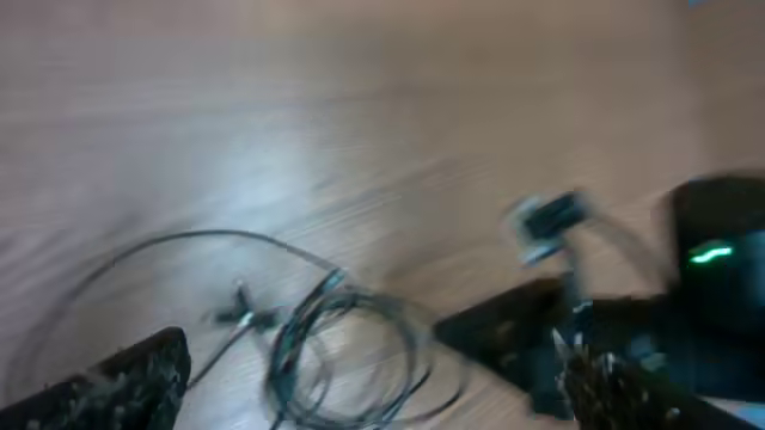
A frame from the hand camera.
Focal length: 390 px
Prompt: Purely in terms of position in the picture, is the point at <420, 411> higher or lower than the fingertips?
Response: In the picture, the point at <420, 411> appears lower than the fingertips.

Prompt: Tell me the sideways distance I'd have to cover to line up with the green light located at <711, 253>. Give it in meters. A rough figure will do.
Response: In the left-right direction, the green light located at <711, 253> is displaced from the claw by 0.16 m to the right.

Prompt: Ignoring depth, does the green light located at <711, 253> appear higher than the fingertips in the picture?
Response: Yes.

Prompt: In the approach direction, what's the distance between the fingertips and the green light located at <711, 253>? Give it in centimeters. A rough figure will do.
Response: The approach depth from the fingertips to the green light located at <711, 253> is about 9 cm.

